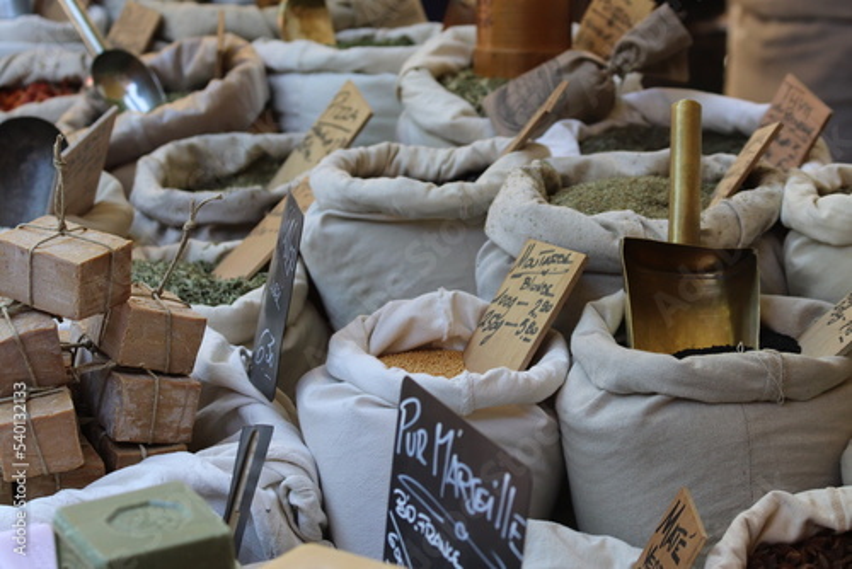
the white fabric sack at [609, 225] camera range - 1.36 m
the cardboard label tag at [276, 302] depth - 1.34 m
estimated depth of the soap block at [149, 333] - 1.25 m
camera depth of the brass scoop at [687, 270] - 1.36 m
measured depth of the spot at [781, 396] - 1.22 m
